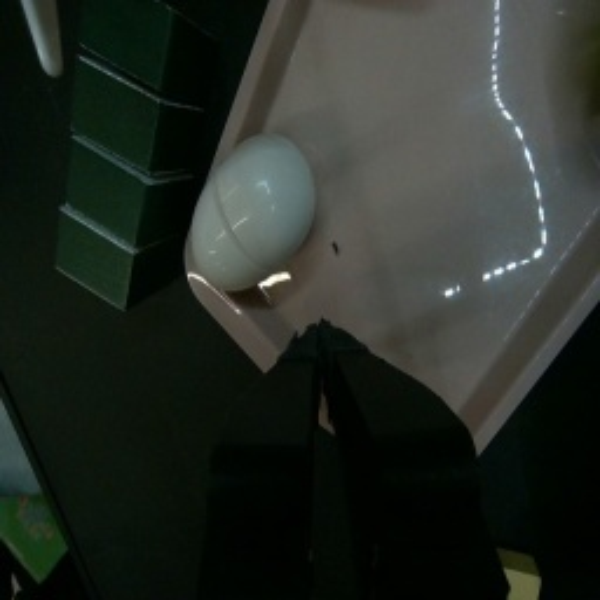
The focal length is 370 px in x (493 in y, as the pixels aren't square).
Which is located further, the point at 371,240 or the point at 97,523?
the point at 97,523

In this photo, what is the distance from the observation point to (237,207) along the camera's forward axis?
0.14 metres

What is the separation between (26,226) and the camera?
21.2 centimetres

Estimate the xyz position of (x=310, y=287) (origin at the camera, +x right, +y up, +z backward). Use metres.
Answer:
(0.004, 0.004, -0.172)

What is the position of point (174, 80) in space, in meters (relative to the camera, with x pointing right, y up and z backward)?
(-0.050, 0.064, -0.143)

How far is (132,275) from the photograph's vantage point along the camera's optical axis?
0.15 meters

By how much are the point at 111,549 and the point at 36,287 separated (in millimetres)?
141

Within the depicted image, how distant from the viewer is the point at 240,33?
16.2cm

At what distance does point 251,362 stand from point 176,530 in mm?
108

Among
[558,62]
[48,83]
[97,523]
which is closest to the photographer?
[558,62]

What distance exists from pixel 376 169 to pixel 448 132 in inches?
1.20

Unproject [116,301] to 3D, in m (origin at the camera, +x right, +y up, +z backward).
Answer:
(-0.080, -0.001, -0.158)

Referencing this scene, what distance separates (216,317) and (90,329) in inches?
3.57

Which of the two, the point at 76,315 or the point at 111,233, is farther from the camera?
the point at 76,315

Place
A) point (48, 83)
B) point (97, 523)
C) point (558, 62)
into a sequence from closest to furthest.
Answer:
point (558, 62) → point (48, 83) → point (97, 523)

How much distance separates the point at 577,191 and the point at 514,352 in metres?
0.05

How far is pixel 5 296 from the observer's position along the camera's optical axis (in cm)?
22.5

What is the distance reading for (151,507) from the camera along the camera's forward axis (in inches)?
9.23

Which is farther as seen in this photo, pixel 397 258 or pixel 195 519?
pixel 195 519

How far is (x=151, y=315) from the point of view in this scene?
0.21m

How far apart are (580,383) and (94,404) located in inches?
10.15

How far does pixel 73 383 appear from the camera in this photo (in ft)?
0.74

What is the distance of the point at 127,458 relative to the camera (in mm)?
230
